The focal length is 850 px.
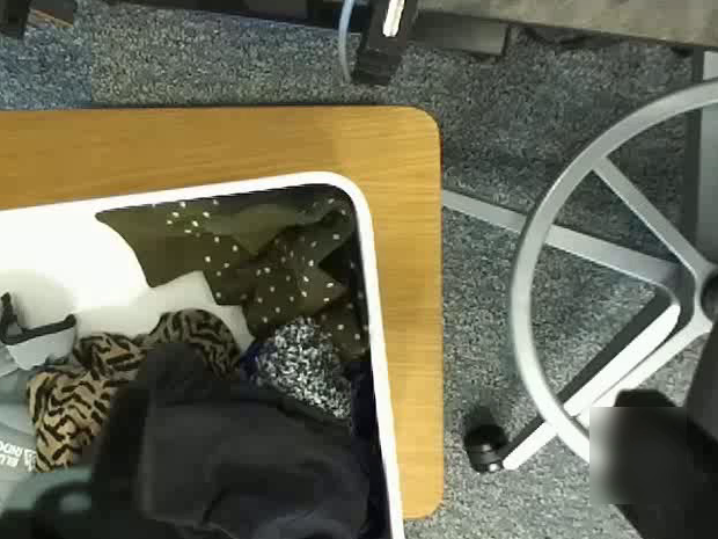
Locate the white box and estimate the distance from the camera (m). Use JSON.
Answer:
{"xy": [389, 435], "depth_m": 0.496}

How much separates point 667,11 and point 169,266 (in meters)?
0.344

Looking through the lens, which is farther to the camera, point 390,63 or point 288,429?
point 288,429

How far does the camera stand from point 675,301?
44.69 inches

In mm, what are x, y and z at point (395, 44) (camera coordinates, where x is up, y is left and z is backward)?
(102, -15, -396)

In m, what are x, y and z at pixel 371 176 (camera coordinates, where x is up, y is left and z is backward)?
(0.065, -0.007, -0.606)

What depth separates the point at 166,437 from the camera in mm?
542

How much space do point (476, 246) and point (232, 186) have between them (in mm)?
915

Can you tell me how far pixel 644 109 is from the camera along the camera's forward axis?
107.6cm

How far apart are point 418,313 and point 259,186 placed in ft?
0.696

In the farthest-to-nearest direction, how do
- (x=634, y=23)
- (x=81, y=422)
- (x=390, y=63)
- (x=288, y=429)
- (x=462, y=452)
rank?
(x=462, y=452) > (x=81, y=422) > (x=288, y=429) > (x=634, y=23) > (x=390, y=63)

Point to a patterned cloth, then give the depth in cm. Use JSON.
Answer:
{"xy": [75, 401], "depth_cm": 57.4}

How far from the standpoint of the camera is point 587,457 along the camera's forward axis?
1.105m

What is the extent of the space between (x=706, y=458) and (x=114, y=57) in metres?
1.255

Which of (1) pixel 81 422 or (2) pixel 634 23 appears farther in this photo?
(1) pixel 81 422

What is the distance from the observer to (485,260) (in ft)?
4.387

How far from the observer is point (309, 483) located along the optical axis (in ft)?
1.652

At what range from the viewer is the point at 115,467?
12.1 centimetres

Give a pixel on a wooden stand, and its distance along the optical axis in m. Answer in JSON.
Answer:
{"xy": [139, 147], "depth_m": 0.611}

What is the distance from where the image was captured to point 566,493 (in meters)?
1.411
